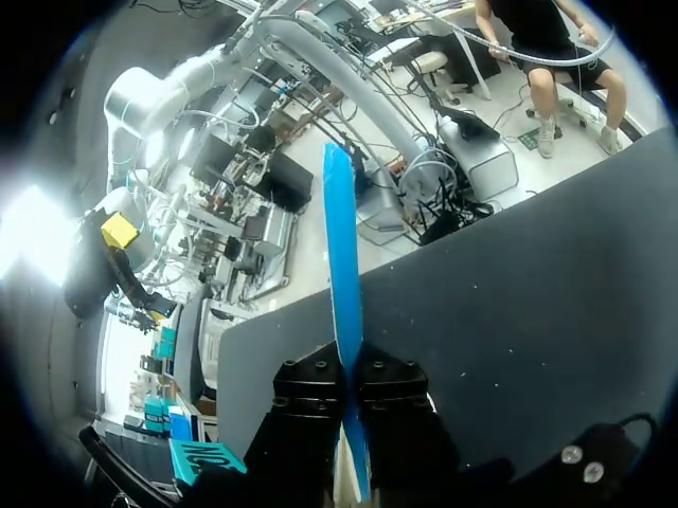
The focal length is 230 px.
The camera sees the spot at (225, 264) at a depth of 8.6 feet.
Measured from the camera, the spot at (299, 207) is 6.8 feet away.
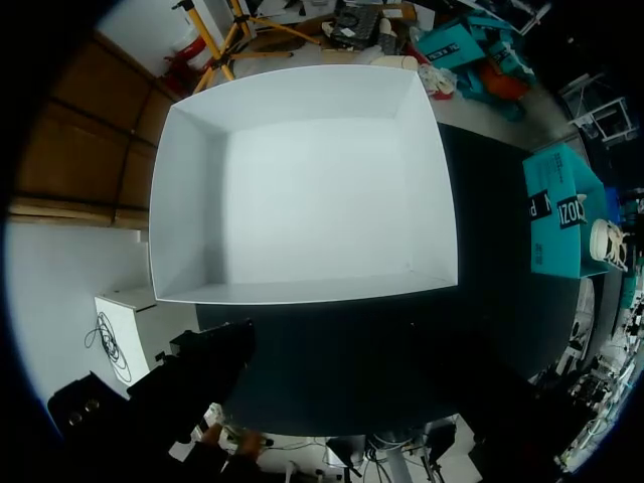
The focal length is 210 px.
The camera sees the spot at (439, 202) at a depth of 0.8 feet.
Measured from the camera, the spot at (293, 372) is 1.1 feet away.
